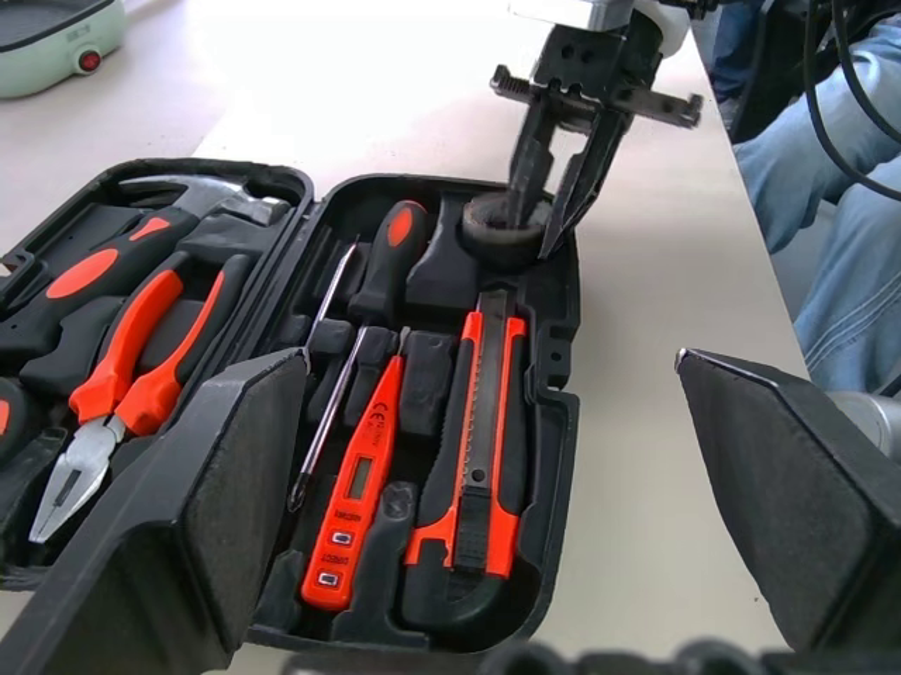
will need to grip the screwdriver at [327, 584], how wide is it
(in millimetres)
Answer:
approximately 18 mm
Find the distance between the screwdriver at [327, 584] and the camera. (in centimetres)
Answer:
approximately 18.4 cm
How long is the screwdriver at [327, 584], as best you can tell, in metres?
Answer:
approximately 0.104 m
